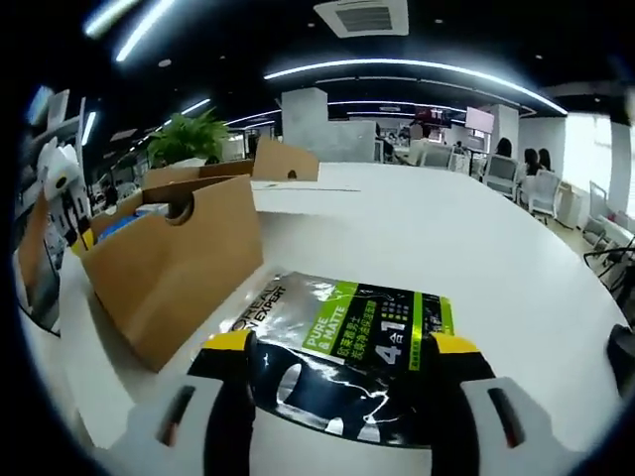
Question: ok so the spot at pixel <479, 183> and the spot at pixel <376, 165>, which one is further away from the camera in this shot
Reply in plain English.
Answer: The farther one is the spot at pixel <376, 165>.

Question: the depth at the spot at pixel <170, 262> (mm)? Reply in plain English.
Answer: Looks like 105 mm.

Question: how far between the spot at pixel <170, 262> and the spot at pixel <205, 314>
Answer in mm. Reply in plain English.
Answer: approx 56 mm

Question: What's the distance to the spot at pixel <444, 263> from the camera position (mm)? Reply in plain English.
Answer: It's 203 mm away.

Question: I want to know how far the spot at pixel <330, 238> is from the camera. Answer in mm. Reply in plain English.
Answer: About 261 mm from the camera.

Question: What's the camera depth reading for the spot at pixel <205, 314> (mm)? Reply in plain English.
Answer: Its depth is about 138 mm.

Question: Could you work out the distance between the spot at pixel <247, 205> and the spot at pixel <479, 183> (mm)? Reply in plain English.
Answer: approx 847 mm

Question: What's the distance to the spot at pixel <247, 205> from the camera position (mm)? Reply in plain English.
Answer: 175 mm.

